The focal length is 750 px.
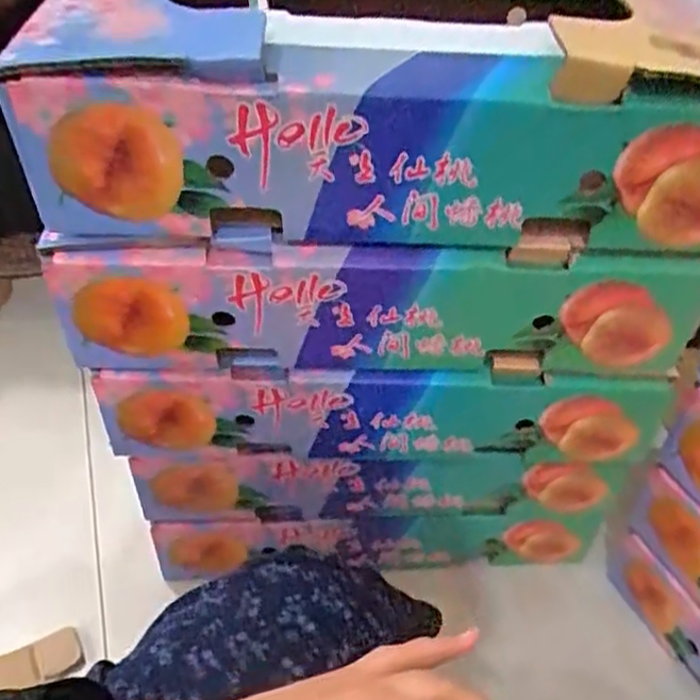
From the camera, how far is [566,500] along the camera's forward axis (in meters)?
0.63

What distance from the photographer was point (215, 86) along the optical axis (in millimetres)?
359

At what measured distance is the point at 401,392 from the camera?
0.51m

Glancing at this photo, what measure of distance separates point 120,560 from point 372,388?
35.1cm

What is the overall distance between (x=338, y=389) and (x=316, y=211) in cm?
14.0

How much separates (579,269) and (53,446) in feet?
1.94

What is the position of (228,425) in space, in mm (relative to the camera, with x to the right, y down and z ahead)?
(-86, 53, 537)

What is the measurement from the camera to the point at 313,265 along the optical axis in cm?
43.3

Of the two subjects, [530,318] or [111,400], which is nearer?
[530,318]

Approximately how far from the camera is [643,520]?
2.052 feet

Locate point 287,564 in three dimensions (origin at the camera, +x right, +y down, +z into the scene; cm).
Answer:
(-3.7, 12.8, 44.7)

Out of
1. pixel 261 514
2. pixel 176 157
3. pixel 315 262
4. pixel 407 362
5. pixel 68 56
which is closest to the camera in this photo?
pixel 68 56

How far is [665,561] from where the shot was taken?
0.61 metres

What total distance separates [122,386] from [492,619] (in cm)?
37.5

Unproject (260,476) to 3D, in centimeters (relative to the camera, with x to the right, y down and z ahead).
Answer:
(-7.1, 10.0, 59.5)

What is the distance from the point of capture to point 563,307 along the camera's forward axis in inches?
18.18

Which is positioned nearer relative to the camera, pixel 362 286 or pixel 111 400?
pixel 362 286

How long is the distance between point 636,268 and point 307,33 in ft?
0.75

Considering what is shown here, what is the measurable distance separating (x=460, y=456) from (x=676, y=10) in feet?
1.13

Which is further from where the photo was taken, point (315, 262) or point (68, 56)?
point (315, 262)

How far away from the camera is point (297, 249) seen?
0.43m

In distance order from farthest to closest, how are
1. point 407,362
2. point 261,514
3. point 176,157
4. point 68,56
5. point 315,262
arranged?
point 261,514, point 407,362, point 315,262, point 176,157, point 68,56

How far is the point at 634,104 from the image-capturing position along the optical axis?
0.38 metres
